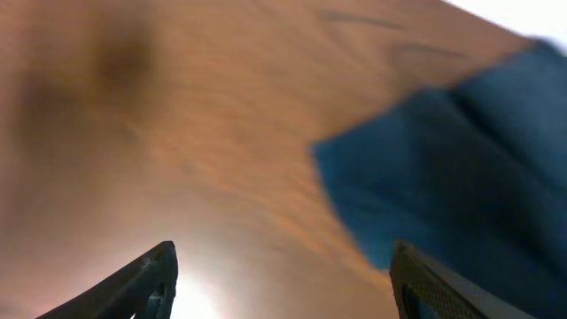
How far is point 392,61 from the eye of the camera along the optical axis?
13.38 inches

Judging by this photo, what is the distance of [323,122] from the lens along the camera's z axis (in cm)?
32.0

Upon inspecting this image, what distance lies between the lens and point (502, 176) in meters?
0.305

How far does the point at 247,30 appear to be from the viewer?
0.351 meters

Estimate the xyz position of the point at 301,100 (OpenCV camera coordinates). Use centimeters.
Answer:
(2.4, -6.6, 32.7)

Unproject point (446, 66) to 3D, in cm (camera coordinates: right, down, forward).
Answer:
(19.6, -10.9, 33.8)

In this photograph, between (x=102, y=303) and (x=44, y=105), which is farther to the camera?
(x=44, y=105)

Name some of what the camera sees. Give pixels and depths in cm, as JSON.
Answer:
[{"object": "shorts", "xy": [461, 177], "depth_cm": 30.5}]

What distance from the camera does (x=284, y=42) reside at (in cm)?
34.7

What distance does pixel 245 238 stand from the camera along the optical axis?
0.946ft

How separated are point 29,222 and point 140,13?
269 millimetres

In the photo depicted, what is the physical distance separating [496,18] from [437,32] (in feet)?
0.215

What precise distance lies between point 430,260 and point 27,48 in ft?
1.536

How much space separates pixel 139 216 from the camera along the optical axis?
0.294m

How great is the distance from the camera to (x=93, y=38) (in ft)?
1.145

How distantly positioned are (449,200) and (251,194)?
207 millimetres

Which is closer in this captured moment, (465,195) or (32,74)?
(465,195)

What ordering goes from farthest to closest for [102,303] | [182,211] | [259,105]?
[259,105] > [182,211] > [102,303]
